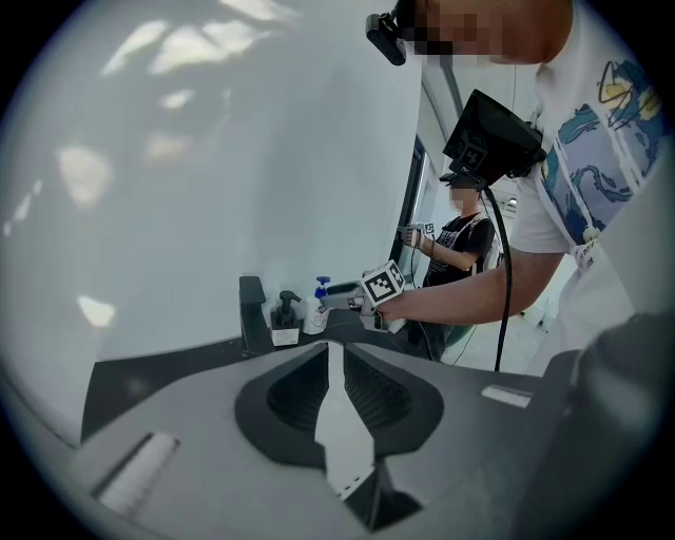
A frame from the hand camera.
- distance from camera to the surface at (x=368, y=367): 0.075 metres
- the surface at (x=425, y=211) range from camera: 1.483 metres
- the surface at (x=275, y=180) camera depth: 0.313 metres
